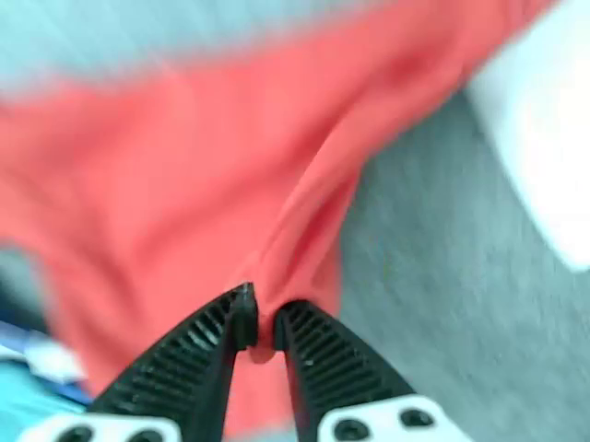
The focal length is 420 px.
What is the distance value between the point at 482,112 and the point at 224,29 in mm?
179

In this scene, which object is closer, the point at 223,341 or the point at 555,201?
the point at 223,341

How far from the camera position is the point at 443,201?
0.920ft

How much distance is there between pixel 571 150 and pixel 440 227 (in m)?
0.091

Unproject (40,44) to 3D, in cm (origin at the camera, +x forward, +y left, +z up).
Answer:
(28.7, 16.7, 11.8)

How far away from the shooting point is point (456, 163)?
0.919 ft

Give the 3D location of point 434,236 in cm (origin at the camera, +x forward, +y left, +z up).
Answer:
(28.1, -10.0, -1.2)

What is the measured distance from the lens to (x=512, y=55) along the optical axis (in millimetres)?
259

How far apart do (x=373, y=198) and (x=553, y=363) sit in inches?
6.28

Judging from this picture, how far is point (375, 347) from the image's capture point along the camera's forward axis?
0.280 meters

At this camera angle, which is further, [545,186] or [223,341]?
[545,186]

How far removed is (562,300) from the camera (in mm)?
277

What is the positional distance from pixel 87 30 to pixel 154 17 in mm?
47

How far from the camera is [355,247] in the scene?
282 millimetres

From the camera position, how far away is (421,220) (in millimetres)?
281

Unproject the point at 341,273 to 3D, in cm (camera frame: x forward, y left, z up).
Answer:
(28.2, -3.8, -3.8)

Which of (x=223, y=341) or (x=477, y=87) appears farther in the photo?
(x=477, y=87)

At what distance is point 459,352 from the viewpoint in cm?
27.8

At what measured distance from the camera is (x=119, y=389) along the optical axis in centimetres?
8.4

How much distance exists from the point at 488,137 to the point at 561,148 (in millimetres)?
43

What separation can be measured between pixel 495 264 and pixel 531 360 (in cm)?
6.7
